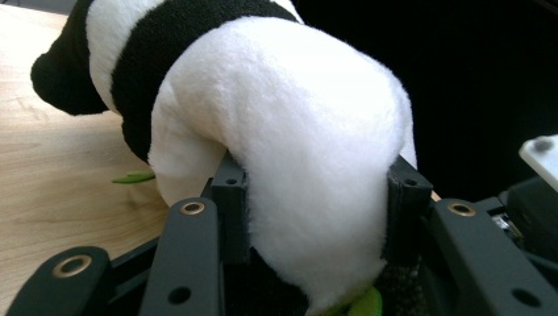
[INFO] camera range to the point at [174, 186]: 107 mm
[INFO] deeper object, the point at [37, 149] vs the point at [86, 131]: The point at [86, 131]
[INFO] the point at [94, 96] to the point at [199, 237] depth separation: 105 mm
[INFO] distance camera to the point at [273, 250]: 84 mm
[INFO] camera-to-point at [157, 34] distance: 100 mm
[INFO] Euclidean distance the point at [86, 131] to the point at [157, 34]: 170 mm
